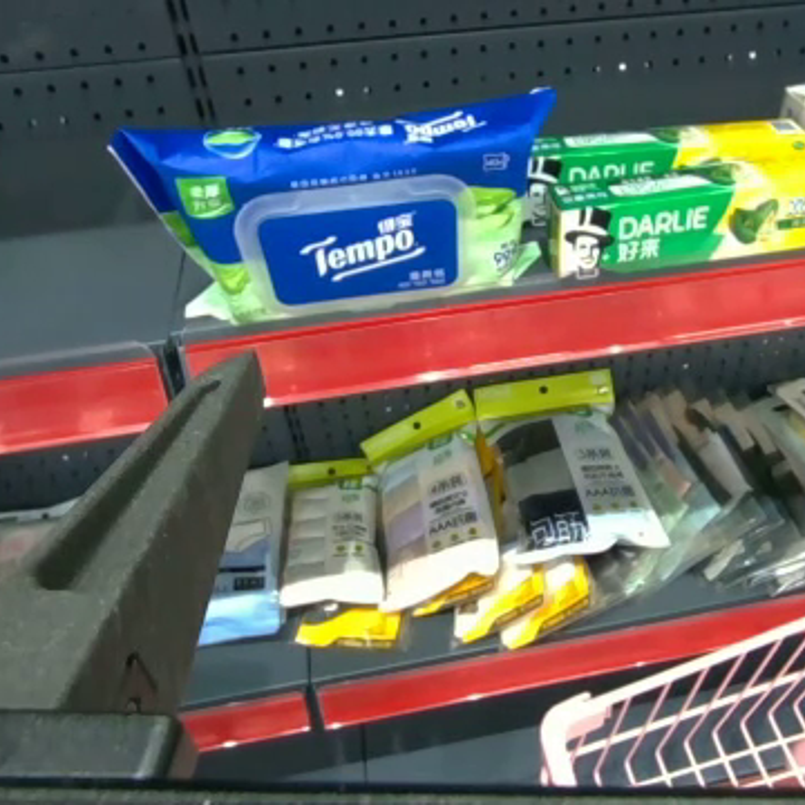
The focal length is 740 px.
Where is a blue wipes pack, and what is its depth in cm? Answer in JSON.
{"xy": [338, 215], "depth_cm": 36.4}
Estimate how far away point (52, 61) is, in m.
0.547
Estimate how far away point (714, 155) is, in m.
0.482
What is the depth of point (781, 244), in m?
0.491
